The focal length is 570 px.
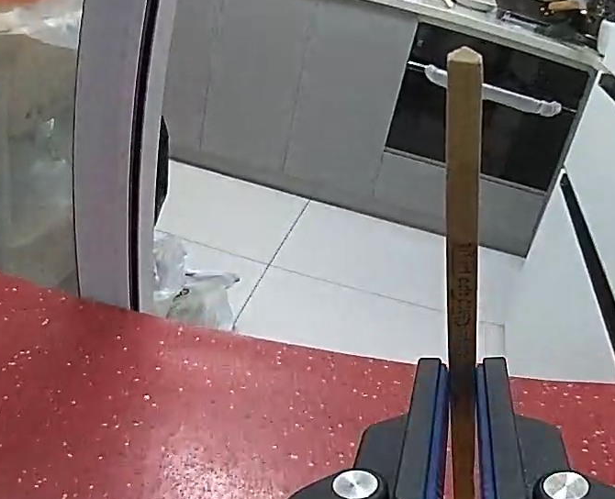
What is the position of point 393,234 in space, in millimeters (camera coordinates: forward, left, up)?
(2006, -306, 54)

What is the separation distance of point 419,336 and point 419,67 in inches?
34.63

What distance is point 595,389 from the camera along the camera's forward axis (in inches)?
22.49

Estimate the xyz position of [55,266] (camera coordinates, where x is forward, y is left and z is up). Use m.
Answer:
(0.757, 0.366, -0.026)

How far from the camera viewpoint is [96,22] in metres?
0.452

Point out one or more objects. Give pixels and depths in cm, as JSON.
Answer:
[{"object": "red worktop", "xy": [91, 428], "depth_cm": 44.6}]

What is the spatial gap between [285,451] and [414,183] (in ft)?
5.321

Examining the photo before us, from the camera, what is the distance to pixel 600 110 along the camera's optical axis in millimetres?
1123

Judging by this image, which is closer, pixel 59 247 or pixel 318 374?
pixel 318 374

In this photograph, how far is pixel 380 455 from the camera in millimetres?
92

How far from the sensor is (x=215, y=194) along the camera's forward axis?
2.045 meters

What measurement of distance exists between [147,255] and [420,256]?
141.3 centimetres

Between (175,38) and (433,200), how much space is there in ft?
3.736

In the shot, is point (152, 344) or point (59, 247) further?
point (59, 247)

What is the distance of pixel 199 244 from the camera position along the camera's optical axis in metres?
1.757

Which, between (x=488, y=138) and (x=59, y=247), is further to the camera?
(x=488, y=138)

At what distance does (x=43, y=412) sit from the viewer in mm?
449

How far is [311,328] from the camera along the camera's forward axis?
1507 mm
